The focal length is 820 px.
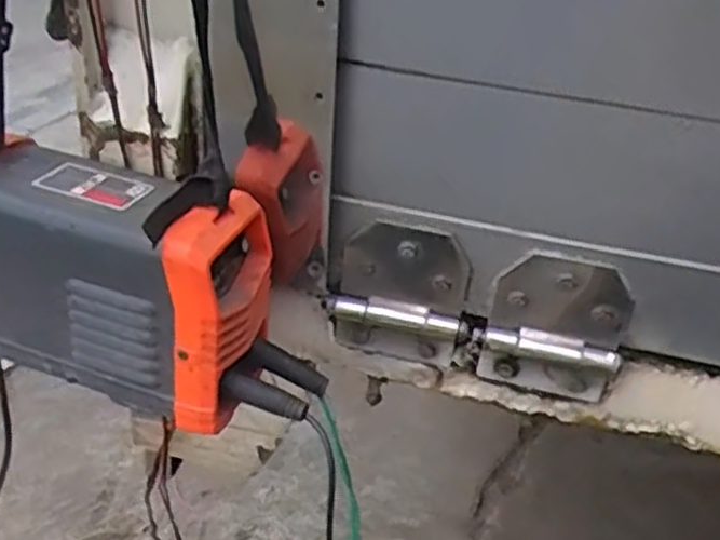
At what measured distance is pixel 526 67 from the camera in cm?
69.6

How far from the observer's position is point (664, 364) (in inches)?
26.15

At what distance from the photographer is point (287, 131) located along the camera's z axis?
2.319ft

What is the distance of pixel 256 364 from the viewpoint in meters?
0.683

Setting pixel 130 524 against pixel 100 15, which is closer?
pixel 100 15

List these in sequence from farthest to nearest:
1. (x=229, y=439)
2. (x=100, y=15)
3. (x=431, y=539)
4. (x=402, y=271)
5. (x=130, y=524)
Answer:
(x=130, y=524) > (x=431, y=539) > (x=229, y=439) > (x=402, y=271) > (x=100, y=15)

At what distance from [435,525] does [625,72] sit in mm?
1371

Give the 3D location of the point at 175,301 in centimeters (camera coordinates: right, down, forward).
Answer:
(-12.4, 2.1, 55.0)

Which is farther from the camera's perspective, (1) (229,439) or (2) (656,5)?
(1) (229,439)

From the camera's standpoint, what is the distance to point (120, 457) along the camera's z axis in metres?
2.418

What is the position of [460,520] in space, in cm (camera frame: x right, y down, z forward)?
(22.7, 56.7, 188.3)

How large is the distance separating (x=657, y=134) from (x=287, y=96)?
0.356 m

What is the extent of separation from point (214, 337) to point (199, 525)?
1.603 m

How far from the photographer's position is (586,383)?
0.682m

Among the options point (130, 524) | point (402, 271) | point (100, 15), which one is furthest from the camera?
point (130, 524)

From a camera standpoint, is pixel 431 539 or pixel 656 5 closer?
pixel 656 5

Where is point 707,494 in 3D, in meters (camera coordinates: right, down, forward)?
(0.741, 0.479, 1.805)

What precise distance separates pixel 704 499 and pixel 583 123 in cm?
131.3

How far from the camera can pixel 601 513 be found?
1884 millimetres

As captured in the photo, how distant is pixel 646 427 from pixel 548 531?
126.3cm

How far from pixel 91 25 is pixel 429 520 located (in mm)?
1535

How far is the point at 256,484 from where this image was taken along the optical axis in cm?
207.5

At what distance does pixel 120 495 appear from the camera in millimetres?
2206
